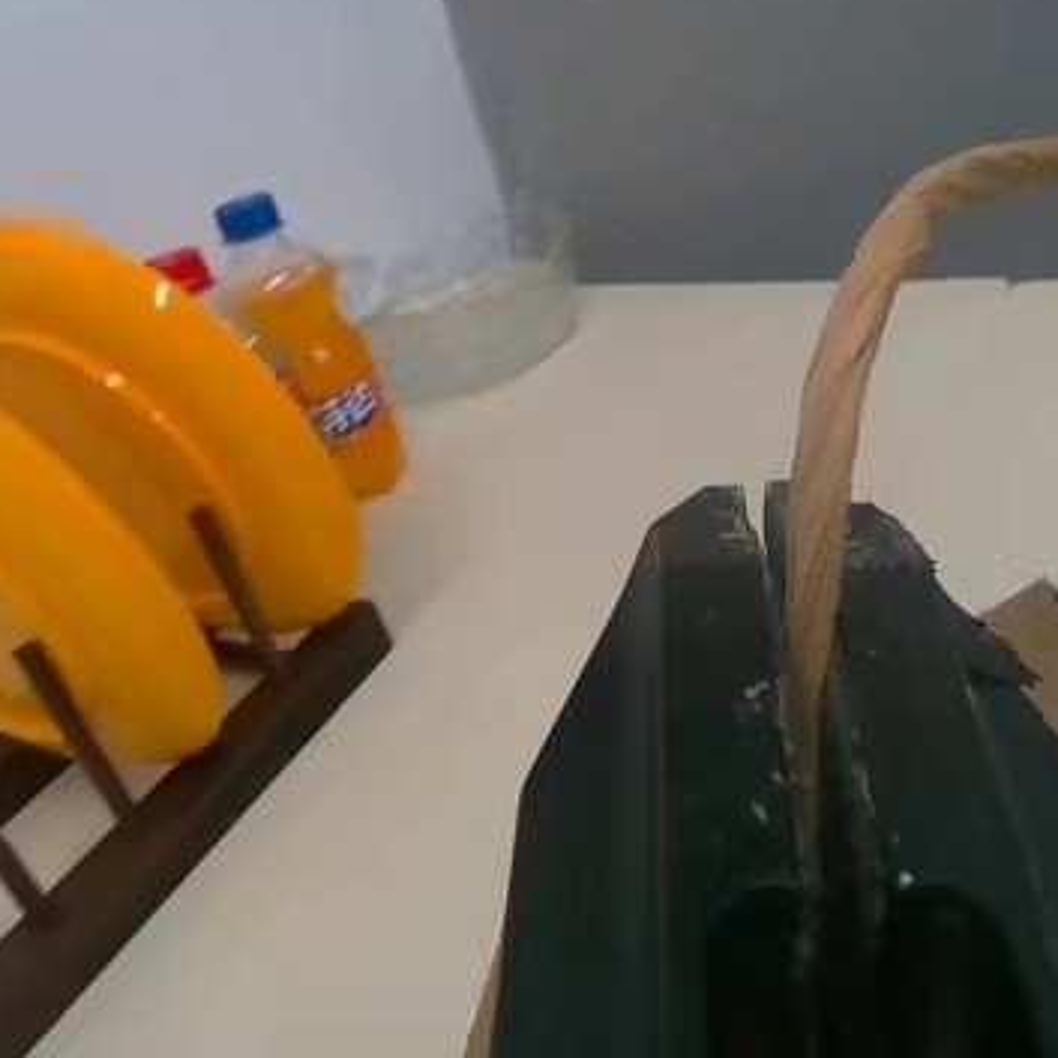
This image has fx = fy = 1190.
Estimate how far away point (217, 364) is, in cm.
35.9
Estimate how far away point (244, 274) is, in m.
0.512
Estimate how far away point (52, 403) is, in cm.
38.3
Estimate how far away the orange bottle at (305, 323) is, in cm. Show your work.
Actual size ≈ 14.8 cm
Opposite edges: (223, 207), (403, 462)
Apparent size = √((403 - 223)² + (462 - 207)²) = 312 px
Distance = focal length · actual size / apparent size = 1190 · 14.8 / 312 = 56.4 cm
